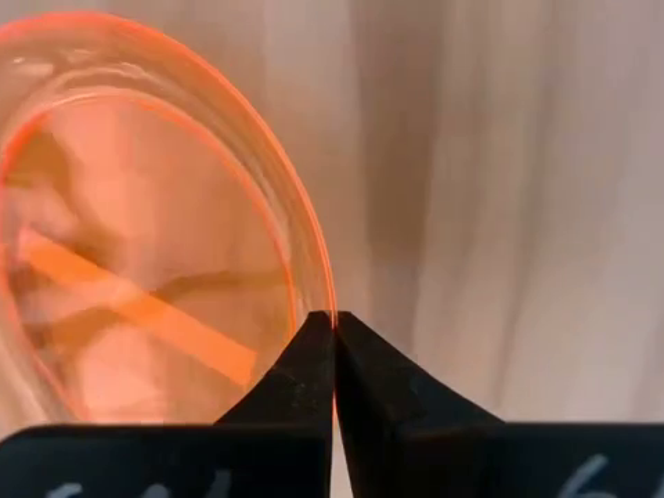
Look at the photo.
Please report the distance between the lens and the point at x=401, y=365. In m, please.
0.077 meters
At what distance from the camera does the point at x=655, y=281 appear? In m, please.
0.127 meters
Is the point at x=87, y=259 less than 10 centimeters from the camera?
no
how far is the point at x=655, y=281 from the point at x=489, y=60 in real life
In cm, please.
7.4 centimeters
